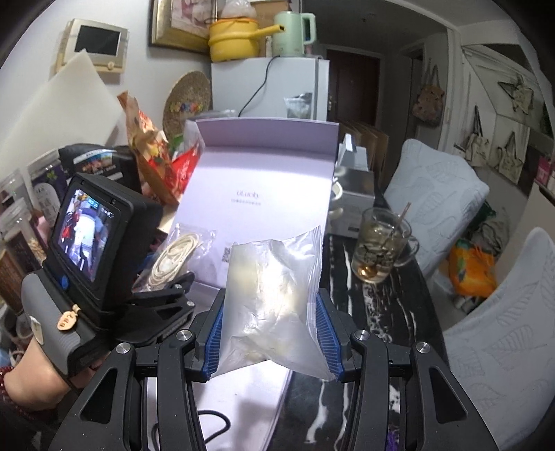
depth of the surface at (408,113) relative to the surface at (442,254), how much more
Measure in centimeters.

around 164.7 centimetres

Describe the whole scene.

A gripper with two dark jaws holds a clear plastic bag over a cluttered counter, with a large white panel or box behind it. On the left, a hand holds a black device with a small screen, and a glass mug stands on the dark surface to the right. In the background are stacked household items, a doorway and bags hanging on the wall.

Work out how far the cloudy zip bag at (274,298) is from the camera's viewpoint. Measure in centimeters.

around 10.0 centimetres

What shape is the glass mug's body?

It is roughly cylindrical, with a handle on the side.

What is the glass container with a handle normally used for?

Holding drinks.

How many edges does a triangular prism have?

A triangular prism has nine edges.

Please report the distance between the lens and the surface at (322,382). Measure in centimeters.

around 21.3 centimetres

Is the surface at (93,180) out past 20 centimetres from the camera?

no

